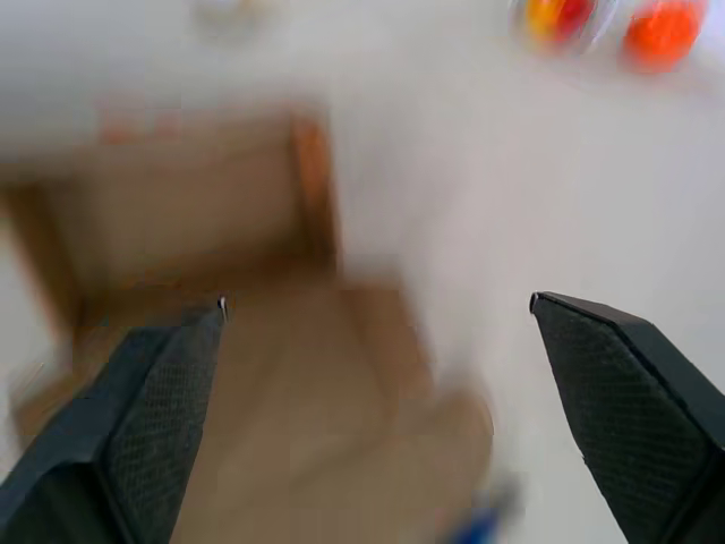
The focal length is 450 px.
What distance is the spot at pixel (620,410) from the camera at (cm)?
The spot at pixel (620,410) is at a depth of 6.9 cm.
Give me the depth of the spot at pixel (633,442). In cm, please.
The depth of the spot at pixel (633,442) is 6.6 cm.
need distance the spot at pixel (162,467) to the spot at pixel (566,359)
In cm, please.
Taking depth into account, the spot at pixel (162,467) and the spot at pixel (566,359) are 7.4 cm apart.
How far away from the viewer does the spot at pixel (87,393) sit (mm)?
The spot at pixel (87,393) lies at roughly 62 mm from the camera.
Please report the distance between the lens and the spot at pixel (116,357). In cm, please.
The spot at pixel (116,357) appears at a camera distance of 6.8 cm.
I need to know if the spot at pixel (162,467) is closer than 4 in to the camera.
Yes.
